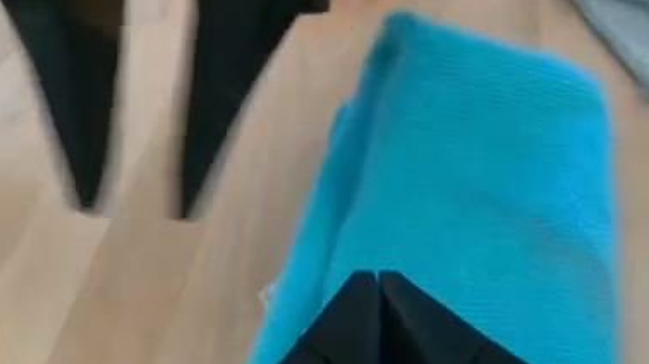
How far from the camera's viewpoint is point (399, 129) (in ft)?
0.583

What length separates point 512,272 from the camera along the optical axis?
15.5cm

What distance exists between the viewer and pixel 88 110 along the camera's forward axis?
15.1 cm

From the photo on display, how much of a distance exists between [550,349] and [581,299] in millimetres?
18

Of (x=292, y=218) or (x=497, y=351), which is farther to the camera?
(x=292, y=218)

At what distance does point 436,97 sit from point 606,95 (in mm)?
93

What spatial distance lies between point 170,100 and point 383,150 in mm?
160

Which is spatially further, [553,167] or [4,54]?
[4,54]

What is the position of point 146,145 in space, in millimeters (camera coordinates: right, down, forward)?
(-88, -18, 278)

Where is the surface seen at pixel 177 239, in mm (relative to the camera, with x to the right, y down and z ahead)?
(-62, 24, 233)

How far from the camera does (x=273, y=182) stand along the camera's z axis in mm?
241

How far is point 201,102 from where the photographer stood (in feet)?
0.461

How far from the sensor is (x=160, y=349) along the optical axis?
0.201m

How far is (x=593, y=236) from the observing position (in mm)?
163

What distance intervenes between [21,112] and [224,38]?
24.0cm

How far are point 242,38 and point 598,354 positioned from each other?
0.403 feet

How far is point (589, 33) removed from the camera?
0.254 m

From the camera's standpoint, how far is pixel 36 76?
0.142m

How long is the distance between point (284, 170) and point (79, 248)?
0.096 m

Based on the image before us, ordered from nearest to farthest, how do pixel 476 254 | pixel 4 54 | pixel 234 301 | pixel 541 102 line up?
pixel 476 254
pixel 541 102
pixel 234 301
pixel 4 54

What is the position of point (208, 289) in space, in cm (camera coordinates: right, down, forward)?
(-4.5, 4.1, 21.3)

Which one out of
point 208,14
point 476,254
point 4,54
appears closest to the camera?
point 208,14

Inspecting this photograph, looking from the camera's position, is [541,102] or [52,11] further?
[541,102]
